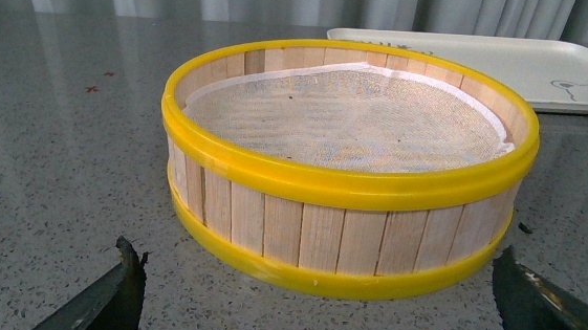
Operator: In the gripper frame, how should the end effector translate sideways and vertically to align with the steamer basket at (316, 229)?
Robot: right: 8mm, down: 38mm
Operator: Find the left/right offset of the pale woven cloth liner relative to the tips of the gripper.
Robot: right: 41mm
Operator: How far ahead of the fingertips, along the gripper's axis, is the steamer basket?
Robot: roughly 69mm
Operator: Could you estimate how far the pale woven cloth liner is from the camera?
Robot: roughly 310mm
